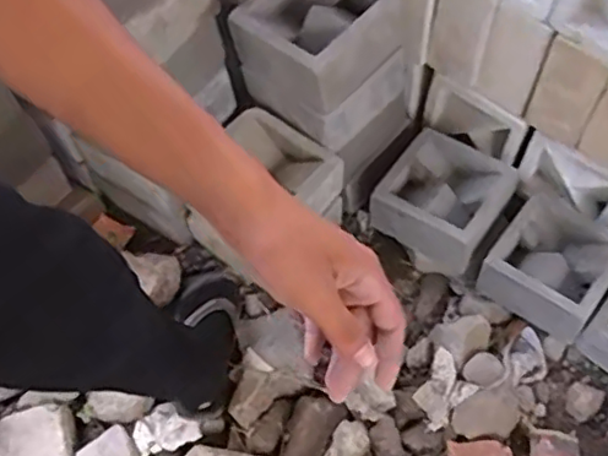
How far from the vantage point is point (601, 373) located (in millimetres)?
1198

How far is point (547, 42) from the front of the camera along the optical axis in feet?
3.583

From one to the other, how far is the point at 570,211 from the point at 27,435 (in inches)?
39.57

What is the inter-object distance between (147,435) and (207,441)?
9.6 centimetres

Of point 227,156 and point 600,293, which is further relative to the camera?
point 600,293

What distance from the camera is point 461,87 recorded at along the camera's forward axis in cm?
128.3

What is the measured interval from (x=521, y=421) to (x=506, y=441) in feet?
0.167

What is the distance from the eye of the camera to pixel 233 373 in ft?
4.051

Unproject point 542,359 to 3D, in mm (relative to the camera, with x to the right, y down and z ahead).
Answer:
(423, 234, 1214)

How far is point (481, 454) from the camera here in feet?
3.560

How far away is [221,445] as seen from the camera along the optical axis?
46.28 inches

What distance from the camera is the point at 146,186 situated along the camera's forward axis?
4.152ft

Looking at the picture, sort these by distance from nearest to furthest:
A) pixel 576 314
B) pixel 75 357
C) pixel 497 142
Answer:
pixel 75 357, pixel 576 314, pixel 497 142

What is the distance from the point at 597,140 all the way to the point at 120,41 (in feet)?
3.132

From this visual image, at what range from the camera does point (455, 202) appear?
1.250 meters

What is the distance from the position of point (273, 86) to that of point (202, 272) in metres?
0.360

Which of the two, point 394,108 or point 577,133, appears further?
point 394,108

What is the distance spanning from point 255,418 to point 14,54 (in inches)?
34.93

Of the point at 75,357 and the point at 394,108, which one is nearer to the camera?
the point at 75,357

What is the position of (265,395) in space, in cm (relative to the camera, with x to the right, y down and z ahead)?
(-6.3, 28.4, 119.9)

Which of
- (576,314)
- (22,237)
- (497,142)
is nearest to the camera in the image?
(22,237)

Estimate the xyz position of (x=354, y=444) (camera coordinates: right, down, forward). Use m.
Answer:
(0.085, 0.357, 1.149)

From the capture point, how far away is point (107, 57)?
1.342ft
